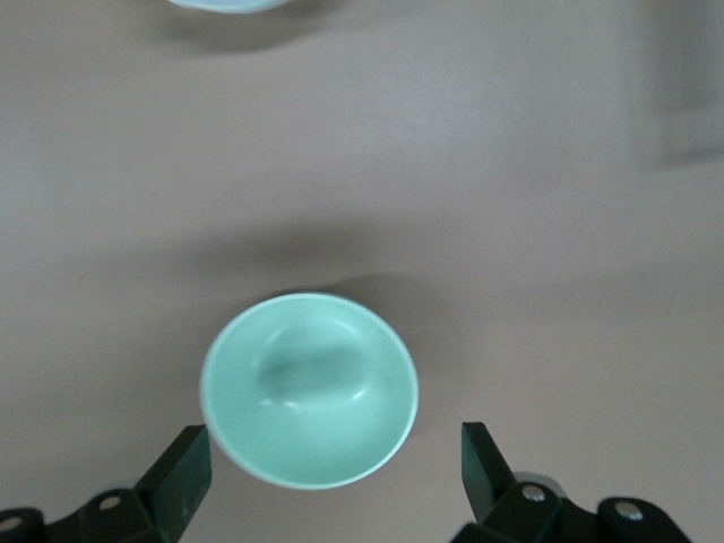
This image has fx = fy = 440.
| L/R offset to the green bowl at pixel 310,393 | Left by 0.03 meters. |
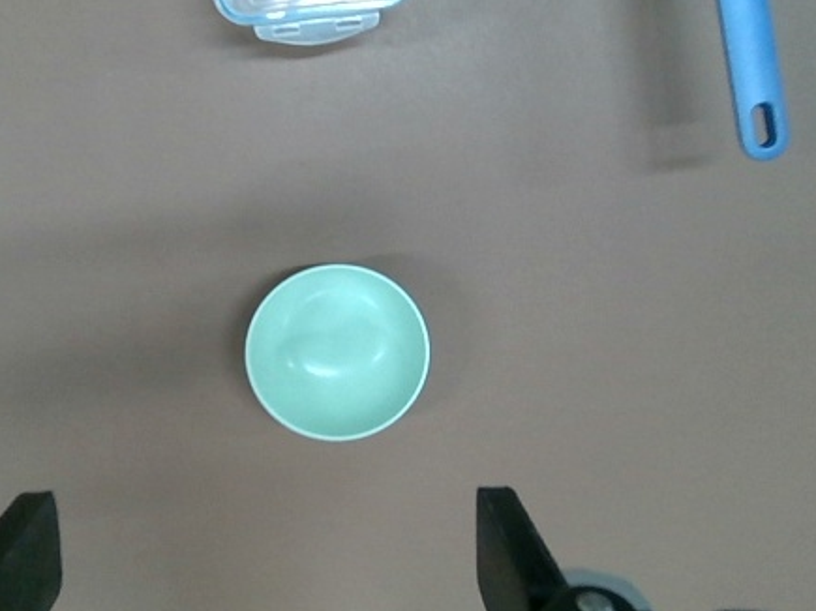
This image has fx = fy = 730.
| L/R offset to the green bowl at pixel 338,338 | Right by 0.03 meters. |
